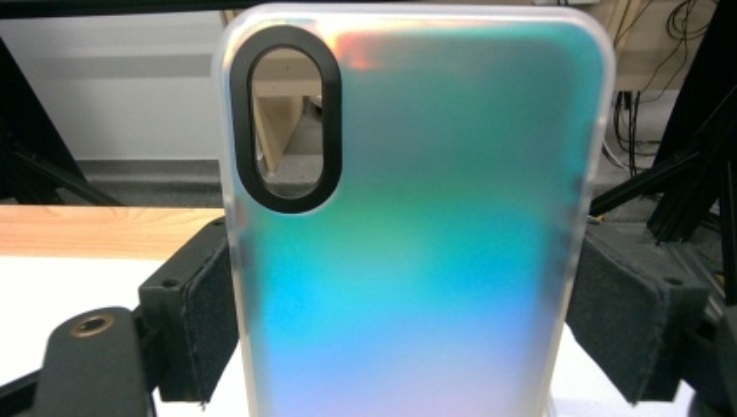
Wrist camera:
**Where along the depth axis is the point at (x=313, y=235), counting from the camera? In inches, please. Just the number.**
2.8

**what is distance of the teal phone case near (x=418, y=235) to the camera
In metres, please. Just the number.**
0.072

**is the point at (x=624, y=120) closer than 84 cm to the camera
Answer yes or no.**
no

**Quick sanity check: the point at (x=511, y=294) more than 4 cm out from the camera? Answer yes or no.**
yes

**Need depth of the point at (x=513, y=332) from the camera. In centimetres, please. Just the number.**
8.0

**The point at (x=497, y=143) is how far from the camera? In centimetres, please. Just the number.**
6.7

